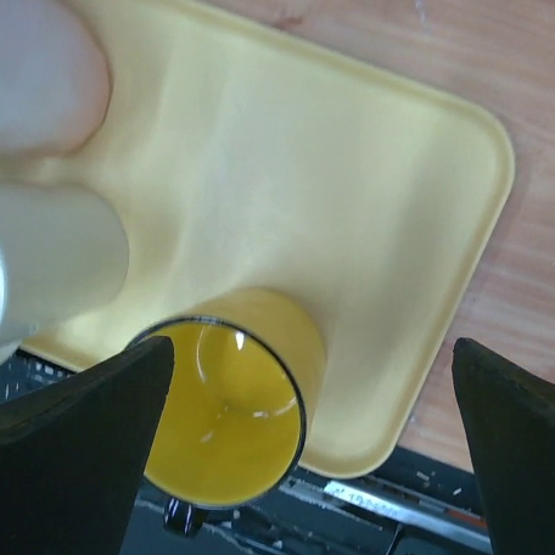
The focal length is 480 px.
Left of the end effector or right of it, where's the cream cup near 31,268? left
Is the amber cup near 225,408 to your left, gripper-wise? yes
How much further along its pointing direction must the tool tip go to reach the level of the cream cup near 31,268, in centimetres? ~5.8 cm
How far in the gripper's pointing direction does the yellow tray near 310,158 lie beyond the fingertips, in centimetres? ~14.0 cm
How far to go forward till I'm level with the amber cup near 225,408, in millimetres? ~45 mm
